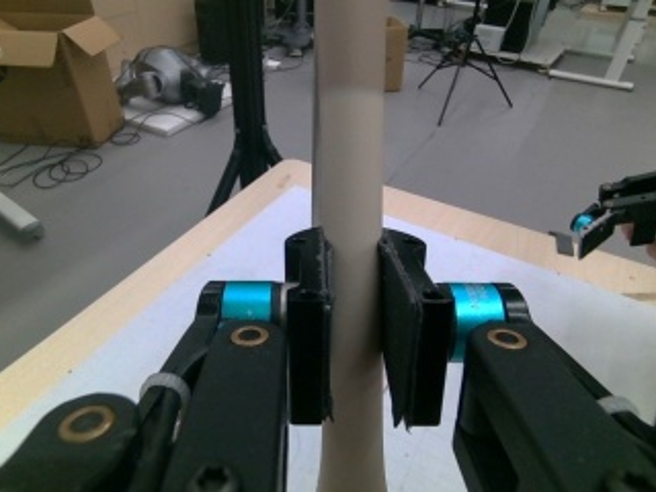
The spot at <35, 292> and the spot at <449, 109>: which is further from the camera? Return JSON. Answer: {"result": "spot at <449, 109>"}
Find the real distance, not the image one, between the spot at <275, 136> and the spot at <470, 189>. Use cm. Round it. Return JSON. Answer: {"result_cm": 96}
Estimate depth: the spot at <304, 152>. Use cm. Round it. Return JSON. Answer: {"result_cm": 209}
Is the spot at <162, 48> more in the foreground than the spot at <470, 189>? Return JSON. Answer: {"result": false}
